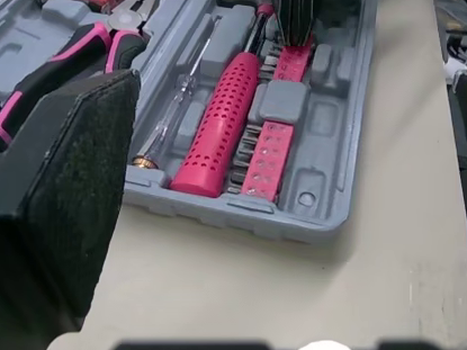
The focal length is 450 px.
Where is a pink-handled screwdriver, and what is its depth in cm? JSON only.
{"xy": [203, 169], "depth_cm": 21.8}
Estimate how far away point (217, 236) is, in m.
0.217
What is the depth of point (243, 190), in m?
0.210
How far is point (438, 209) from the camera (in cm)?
23.1
